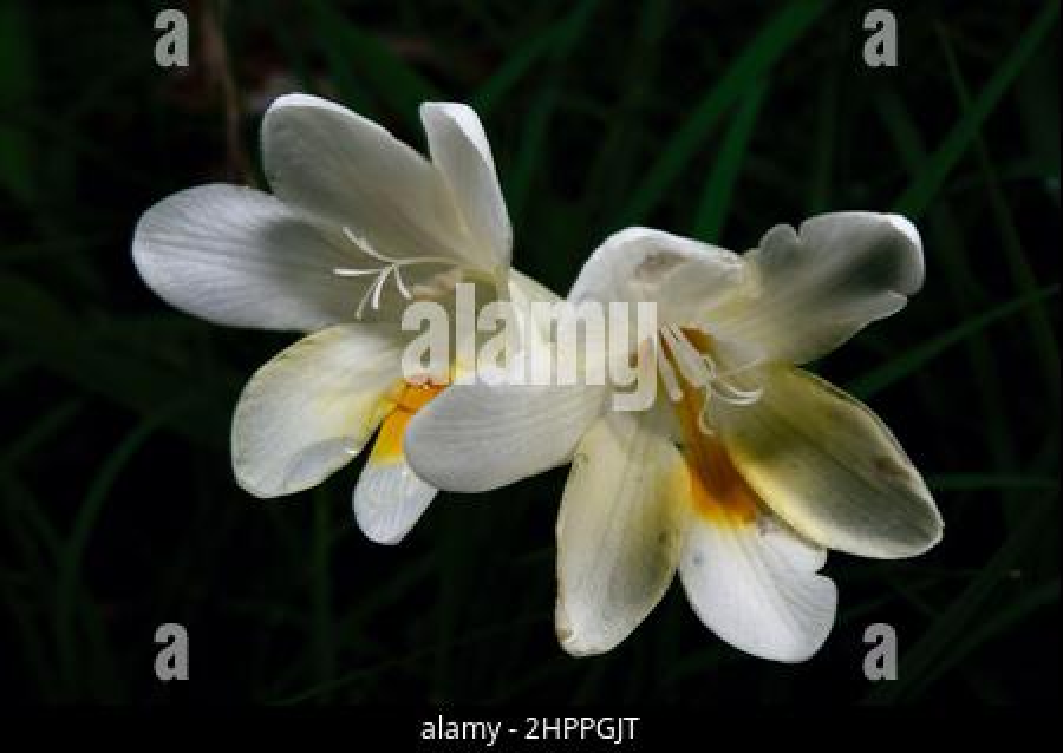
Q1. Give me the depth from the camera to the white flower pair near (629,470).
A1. It's roughly 25.8 cm from the lens.

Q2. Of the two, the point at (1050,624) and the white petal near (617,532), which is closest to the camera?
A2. The white petal near (617,532) sits closer.

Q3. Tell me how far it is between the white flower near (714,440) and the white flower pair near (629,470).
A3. About 1.2 cm apart.

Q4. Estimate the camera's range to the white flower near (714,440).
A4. Roughly 26.3 cm from the viewpoint.

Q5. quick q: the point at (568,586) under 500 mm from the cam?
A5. yes

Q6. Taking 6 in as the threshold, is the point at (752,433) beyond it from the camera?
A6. yes

